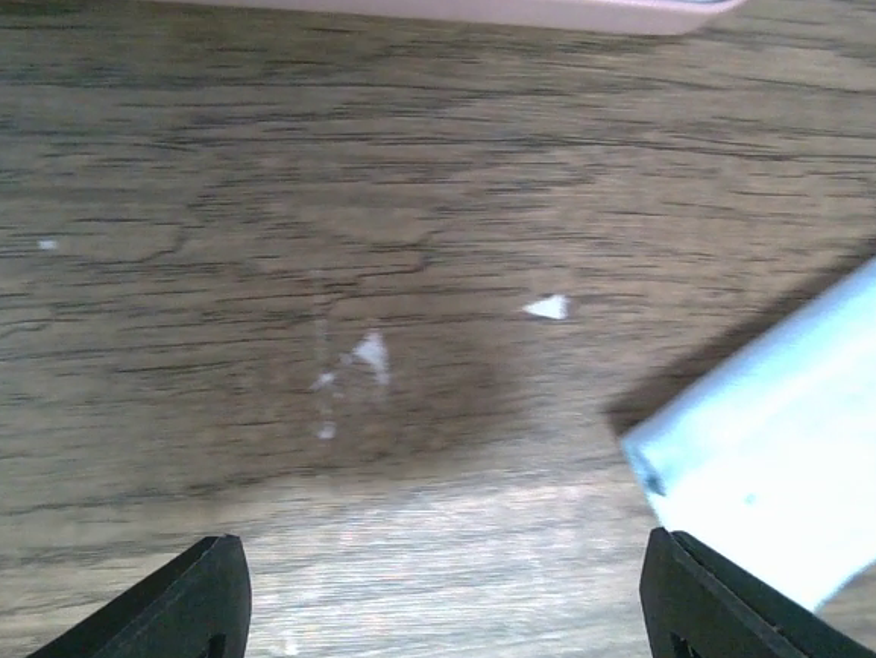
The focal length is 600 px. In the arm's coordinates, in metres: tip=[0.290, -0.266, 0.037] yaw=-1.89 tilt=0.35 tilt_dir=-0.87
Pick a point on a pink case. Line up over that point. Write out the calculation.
Pink case: at (495, 8)
Where the gripper would land: (419, 499)
Error right in the image ≈ 0.015 m
Error up in the image ≈ 0.095 m
Image right, in the arm's axes = (cos(yaw), sin(yaw)) = (cos(-1.89), sin(-1.89)) = (-0.314, -0.949)
Image up, in the arm's axes = (-sin(yaw), cos(yaw)) = (0.949, -0.314)
Move = error right × image right + error up × image up = 0.015 × (-0.314, -0.949) + 0.095 × (0.949, -0.314) = (0.085, -0.044) m
Goal = tip + move = (0.290, -0.266) + (0.085, -0.044) = (0.375, -0.310) m
Length of the move = √(0.085² + (-0.044)²) = 0.096 m
Lined up before moving (within 0.02 m)? 0.096 ≥ 0.02, so no
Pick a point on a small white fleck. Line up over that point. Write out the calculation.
Small white fleck: at (553, 307)
Where the gripper would land: (419, 499)
Error right in the image ≈ 0.028 m
Error up in the image ≈ 0.039 m
Image right, in the arm's axes = (cos(yaw), sin(yaw)) = (cos(-1.89), sin(-1.89)) = (-0.314, -0.949)
Image up, in the arm's axes = (-sin(yaw), cos(yaw)) = (0.949, -0.314)
Move = error right × image right + error up × image up = 0.028 × (-0.314, -0.949) + 0.039 × (0.949, -0.314) = (0.028, -0.039) m
Goal = tip + move = (0.290, -0.266) + (0.028, -0.039) = (0.318, -0.305) m
Length of the move = √(0.028² + (-0.039)²) = 0.048 m
Lined up before moving (within 0.02 m)? 0.048 ≥ 0.02, so no
